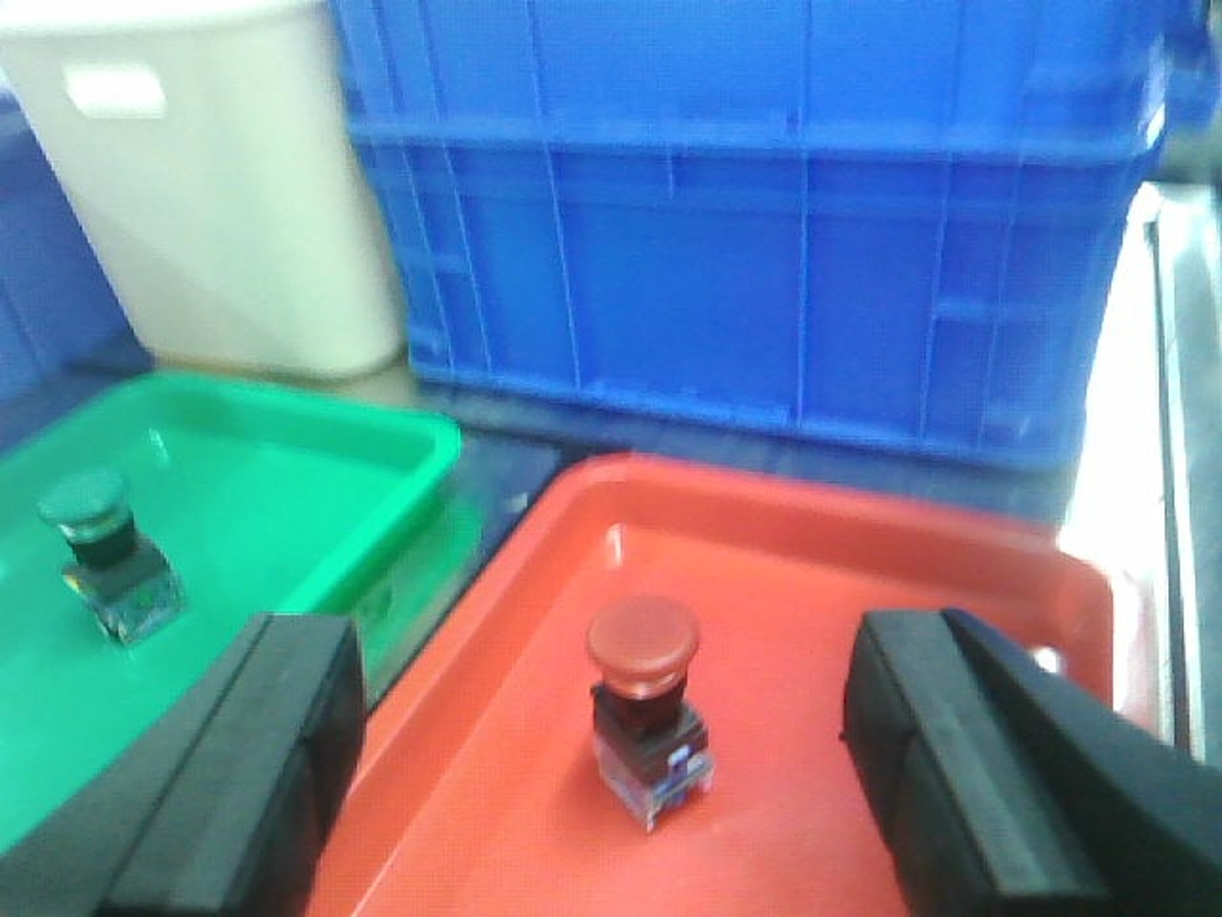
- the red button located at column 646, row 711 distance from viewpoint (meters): 0.314
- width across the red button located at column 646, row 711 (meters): 0.035
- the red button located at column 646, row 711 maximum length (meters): 0.078
